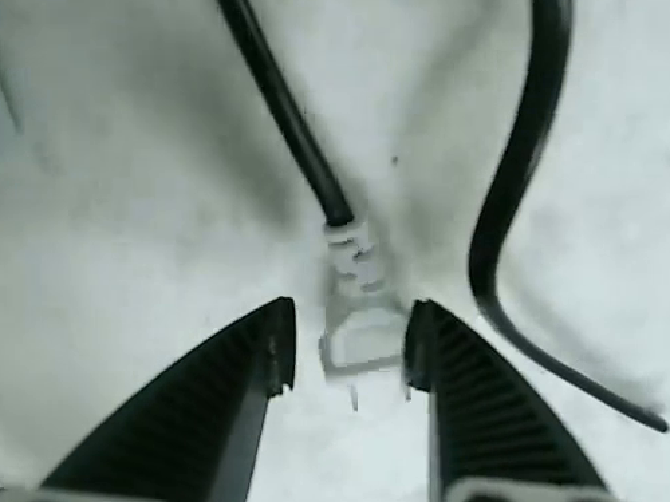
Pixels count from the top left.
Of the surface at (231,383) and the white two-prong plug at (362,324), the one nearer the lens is the surface at (231,383).
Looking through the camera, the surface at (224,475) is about 89mm away.
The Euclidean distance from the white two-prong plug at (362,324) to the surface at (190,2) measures 70mm.
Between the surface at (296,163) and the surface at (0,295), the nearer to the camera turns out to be the surface at (296,163).
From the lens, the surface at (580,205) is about 109mm away.
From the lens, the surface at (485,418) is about 95mm away.
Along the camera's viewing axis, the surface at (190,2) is 96mm out.
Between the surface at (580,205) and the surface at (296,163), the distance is 52mm.
